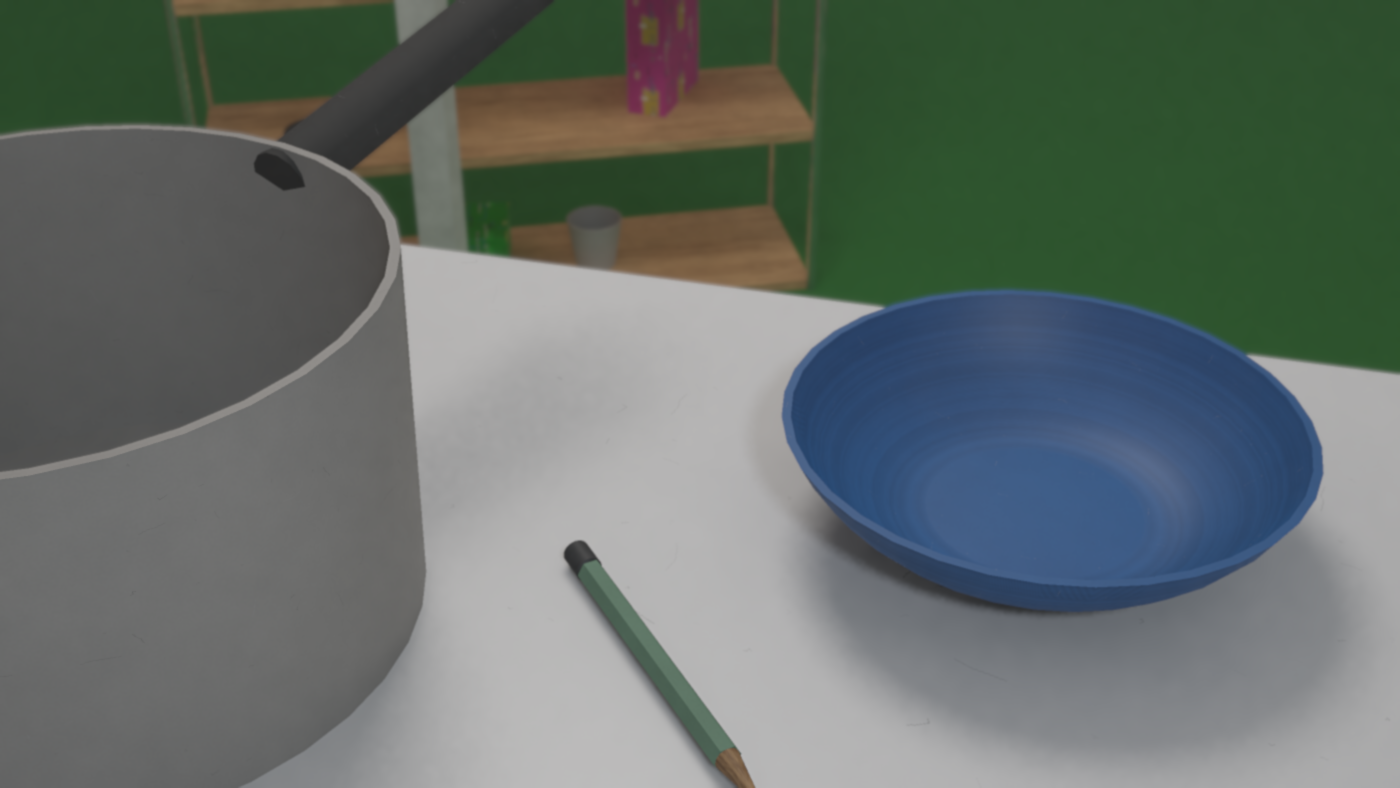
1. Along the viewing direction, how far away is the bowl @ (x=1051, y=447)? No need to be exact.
58 centimetres
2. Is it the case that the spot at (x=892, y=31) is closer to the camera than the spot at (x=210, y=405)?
no
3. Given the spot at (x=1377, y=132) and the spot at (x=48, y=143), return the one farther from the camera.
the spot at (x=1377, y=132)
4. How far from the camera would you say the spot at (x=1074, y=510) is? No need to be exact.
55 centimetres
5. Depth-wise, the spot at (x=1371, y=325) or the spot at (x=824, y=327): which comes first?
the spot at (x=824, y=327)
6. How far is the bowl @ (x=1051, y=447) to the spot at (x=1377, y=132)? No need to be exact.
278 centimetres
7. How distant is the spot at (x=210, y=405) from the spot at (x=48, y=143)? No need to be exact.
11 centimetres
